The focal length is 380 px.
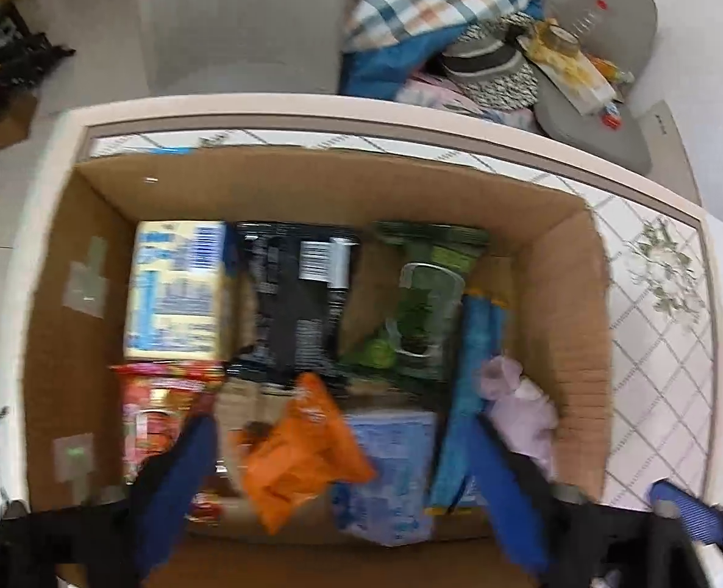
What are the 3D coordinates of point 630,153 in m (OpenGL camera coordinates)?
(0.713, 0.378, -0.746)

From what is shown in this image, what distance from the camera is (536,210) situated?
21.8 cm

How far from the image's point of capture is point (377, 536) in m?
0.200

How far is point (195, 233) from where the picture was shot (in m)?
0.214

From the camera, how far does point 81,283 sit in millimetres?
184

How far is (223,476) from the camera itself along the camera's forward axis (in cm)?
22.4

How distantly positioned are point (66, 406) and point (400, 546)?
0.246 metres

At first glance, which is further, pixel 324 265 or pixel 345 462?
pixel 324 265

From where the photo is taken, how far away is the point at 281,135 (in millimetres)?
294

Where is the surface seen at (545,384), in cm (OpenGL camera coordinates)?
(12.9, -6.1, -23.3)

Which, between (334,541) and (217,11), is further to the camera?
(217,11)

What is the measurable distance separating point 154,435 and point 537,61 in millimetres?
1027

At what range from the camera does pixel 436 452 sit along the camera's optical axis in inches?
8.80

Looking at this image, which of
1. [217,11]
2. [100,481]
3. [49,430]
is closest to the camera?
[49,430]

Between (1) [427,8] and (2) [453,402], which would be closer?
(2) [453,402]

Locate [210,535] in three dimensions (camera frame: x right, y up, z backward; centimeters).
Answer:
(-10.6, -17.2, -21.0)

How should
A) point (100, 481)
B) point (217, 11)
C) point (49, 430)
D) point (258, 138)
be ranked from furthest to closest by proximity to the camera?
1. point (217, 11)
2. point (258, 138)
3. point (100, 481)
4. point (49, 430)

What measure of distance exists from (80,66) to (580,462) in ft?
6.138

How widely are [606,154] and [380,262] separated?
817mm

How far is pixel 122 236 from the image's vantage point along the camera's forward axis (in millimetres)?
230

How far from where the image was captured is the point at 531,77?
74.2cm

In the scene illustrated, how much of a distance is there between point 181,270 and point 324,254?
0.097 metres

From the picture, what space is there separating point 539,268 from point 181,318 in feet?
0.799
